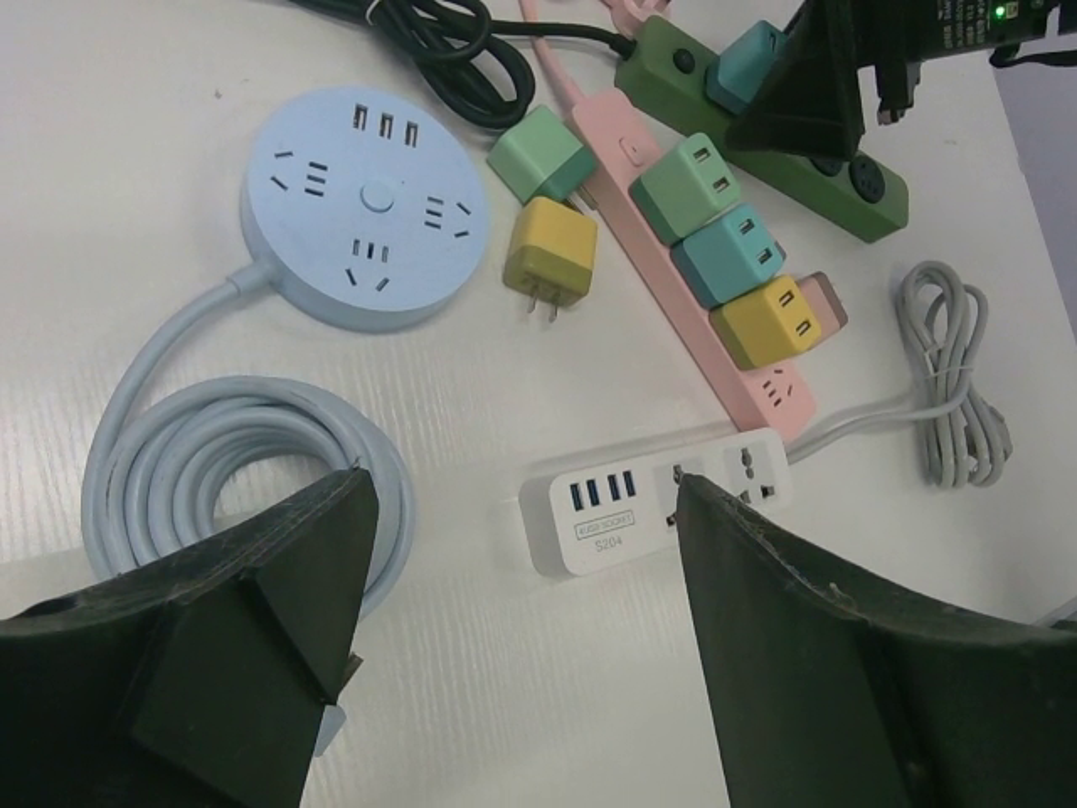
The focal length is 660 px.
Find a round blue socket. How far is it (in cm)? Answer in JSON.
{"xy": [364, 201], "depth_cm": 28.7}
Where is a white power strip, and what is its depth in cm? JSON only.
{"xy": [593, 517], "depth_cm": 31.2}
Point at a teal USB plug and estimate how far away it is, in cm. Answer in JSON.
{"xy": [690, 186], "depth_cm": 32.9}
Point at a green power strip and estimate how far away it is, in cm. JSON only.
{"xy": [663, 74], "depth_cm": 39.2}
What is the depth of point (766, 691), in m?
0.087
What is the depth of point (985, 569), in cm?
49.9
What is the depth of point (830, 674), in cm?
6.7
